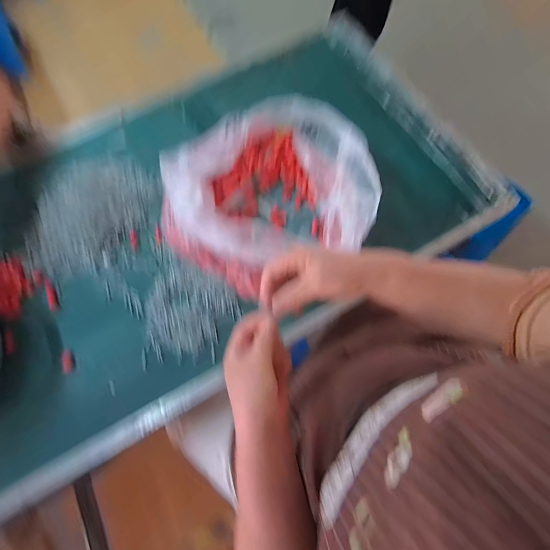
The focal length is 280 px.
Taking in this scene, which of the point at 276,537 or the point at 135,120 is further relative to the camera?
the point at 135,120

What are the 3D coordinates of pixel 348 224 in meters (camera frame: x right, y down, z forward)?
(0.122, -0.084, 0.471)

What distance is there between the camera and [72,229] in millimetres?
518

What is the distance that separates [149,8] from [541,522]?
2.358m

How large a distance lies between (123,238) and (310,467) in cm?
47.9

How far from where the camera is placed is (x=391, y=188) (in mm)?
557

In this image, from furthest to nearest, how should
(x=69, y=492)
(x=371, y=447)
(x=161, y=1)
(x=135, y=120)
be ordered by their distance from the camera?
(x=161, y=1), (x=69, y=492), (x=135, y=120), (x=371, y=447)

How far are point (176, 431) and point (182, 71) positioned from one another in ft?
6.490

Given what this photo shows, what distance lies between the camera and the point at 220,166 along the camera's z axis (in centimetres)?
53.9

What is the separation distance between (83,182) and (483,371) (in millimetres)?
674

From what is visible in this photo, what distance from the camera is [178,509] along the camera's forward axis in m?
1.106

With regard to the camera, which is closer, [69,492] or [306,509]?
[306,509]

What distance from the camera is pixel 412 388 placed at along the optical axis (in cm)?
27.7

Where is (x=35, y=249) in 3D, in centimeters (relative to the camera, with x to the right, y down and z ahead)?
(-43.2, -4.6, 51.1)

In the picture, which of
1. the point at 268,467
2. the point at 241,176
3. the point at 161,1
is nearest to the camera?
the point at 268,467

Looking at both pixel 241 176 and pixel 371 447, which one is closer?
pixel 371 447

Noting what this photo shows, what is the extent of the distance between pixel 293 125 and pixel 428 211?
0.312m

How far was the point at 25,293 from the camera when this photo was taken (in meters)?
0.492

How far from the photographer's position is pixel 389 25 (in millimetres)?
1179

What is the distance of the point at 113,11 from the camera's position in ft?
5.442

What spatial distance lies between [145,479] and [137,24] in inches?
90.88

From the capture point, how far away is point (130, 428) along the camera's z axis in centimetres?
43.2

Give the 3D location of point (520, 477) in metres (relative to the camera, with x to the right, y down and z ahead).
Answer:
(0.141, 0.116, 0.163)
